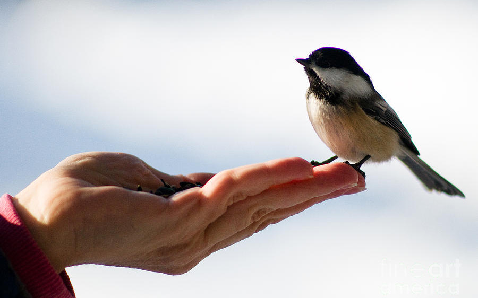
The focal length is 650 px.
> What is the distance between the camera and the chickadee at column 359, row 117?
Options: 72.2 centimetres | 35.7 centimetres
35.7 centimetres
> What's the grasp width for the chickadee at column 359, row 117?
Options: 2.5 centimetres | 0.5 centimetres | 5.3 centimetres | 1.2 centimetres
5.3 centimetres
